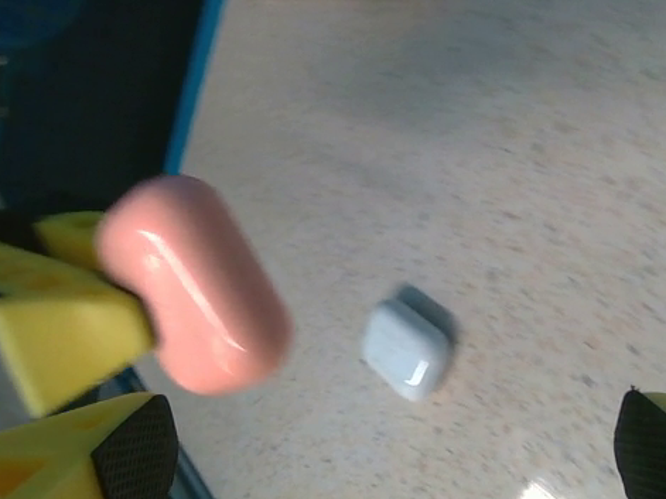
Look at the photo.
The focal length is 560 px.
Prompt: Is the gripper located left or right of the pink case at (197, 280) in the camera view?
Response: right

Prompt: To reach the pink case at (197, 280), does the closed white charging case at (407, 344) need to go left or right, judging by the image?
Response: left

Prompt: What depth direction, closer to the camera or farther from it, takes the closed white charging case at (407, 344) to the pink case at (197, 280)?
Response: closer

